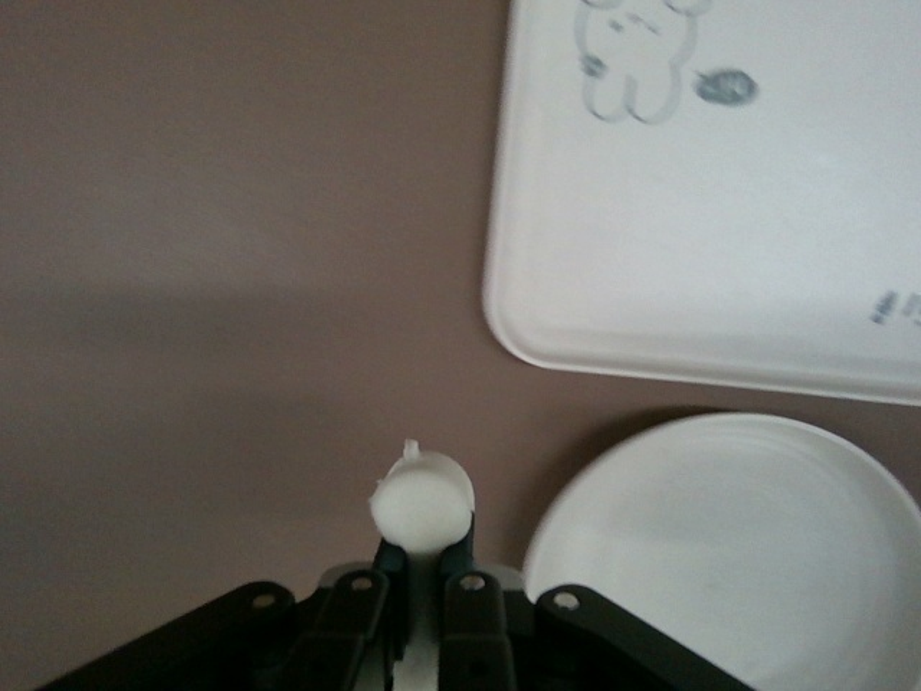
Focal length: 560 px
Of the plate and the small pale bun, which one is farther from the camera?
the plate
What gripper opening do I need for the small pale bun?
24 millimeters
